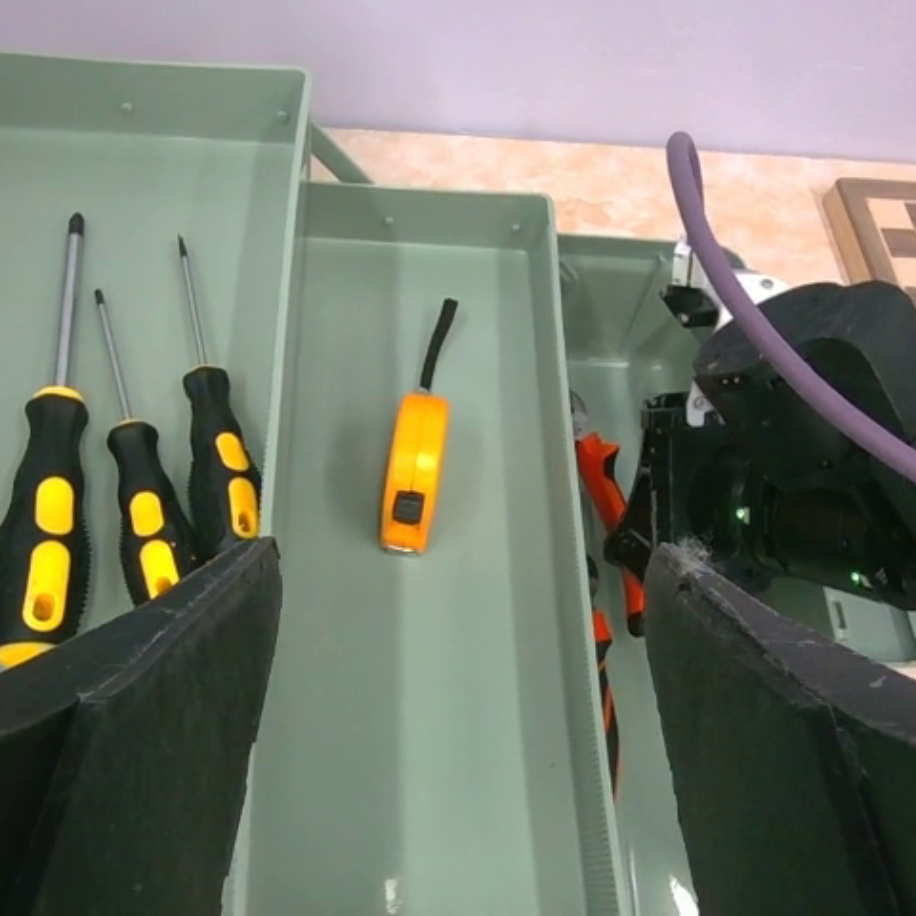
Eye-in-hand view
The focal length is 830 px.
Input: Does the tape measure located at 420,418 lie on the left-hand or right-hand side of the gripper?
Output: left
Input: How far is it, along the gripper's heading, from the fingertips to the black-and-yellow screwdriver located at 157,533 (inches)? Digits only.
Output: 2.9
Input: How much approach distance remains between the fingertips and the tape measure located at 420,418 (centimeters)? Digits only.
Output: 15.2
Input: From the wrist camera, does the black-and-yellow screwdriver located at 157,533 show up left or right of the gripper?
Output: left
